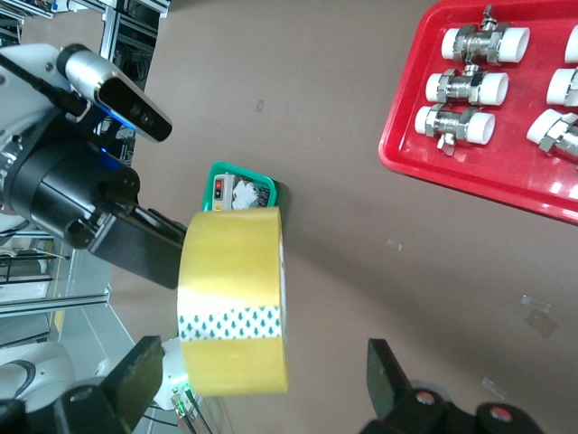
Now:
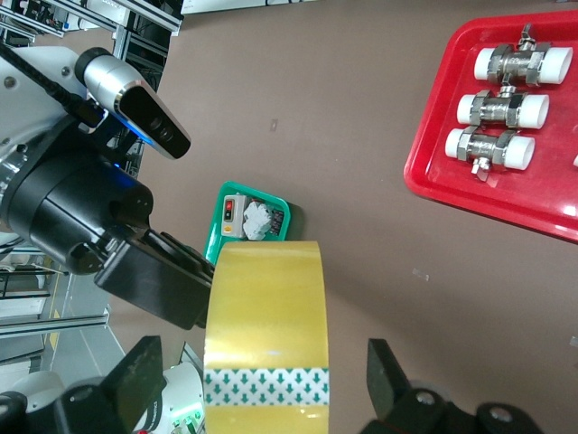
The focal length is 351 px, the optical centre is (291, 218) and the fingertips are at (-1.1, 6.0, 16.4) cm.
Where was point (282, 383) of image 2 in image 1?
[241, 320]
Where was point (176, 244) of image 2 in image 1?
[161, 218]
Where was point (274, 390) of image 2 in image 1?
[235, 326]
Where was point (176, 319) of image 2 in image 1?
[161, 279]
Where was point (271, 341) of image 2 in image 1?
[232, 287]
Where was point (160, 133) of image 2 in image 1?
[141, 119]
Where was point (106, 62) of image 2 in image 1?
[84, 57]
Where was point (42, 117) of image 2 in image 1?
[32, 110]
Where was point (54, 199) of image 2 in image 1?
[49, 182]
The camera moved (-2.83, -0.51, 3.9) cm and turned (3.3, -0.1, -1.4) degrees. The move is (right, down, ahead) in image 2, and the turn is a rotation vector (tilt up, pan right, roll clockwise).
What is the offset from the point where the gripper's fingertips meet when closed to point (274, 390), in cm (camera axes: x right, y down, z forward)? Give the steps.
In image 1: (235, 326)
Lens distortion: small
Without the rotation = (235, 326) rotated by (-3.3, 0.1, 1.4) degrees = (232, 347)
Parallax in y = 347 - 390 = -43 px
Pixels from centre = 347 - 218 = 129 px
Depth = (focal length · move down - pixels from centre · move ahead) / parallax = (351 · (-0.51) - 129 · 3.9) / (-43) = (-179.01 - 503.1) / (-43) = -682.11 / (-43) = 15.9 cm
Right of the camera = (x - centre x) · depth / focal length = (274 - 291) · 15.9 / 351 = -0.8 cm
Down from the camera = (y - centre y) · depth / focal length = (390 - 218) · 15.9 / 351 = 7.8 cm
Offset = (right, down, depth) - fingertips = (-0.8, 7.8, 15.9) - (-1.1, 6.0, 16.4) = (0.3, 1.8, -0.5) cm
If I closed now, would that point be between the fingertips? no
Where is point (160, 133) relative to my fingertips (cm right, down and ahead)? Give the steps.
In image 1: (141, 119)
Lens distortion: small
Without the rotation = (141, 119) rotated by (-3.3, 0.1, 1.4) degrees = (146, 137)
Parallax in x = 146 - 160 = -14 px
Pixels from centre = 146 - 291 = -145 px
Depth = (focal length · move right - pixels from centre · move ahead) / parallax = (351 · (-2.83) - (-145) · 3.9) / (-14) = (-993.33 - (-565.5)) / (-14) = -427.83 / (-14) = 30.6 cm
Right of the camera = (x - centre x) · depth / focal length = (160 - 291) · 30.6 / 351 = -11.4 cm
Down from the camera = (y - centre y) · depth / focal length = (133 - 218) · 30.6 / 351 = -7.4 cm
Offset = (right, down, depth) - fingertips = (-11.4, -7.4, 30.6) - (-1.1, 6.0, 16.4) = (-10.3, -13.4, 14.2) cm
If I closed now, would that point be between the fingertips? no
